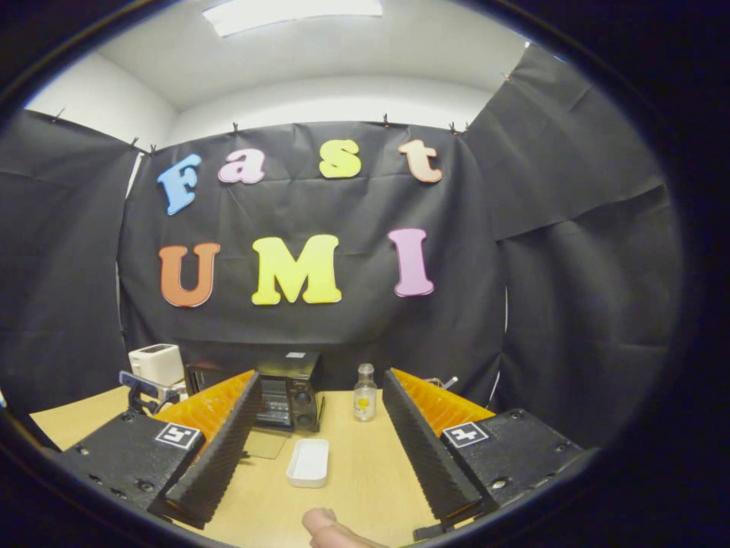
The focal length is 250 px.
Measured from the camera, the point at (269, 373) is 0.489 m away.
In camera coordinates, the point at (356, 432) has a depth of 0.488 m.
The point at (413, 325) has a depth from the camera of 0.926 m.
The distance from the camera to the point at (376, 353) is 0.898 m.
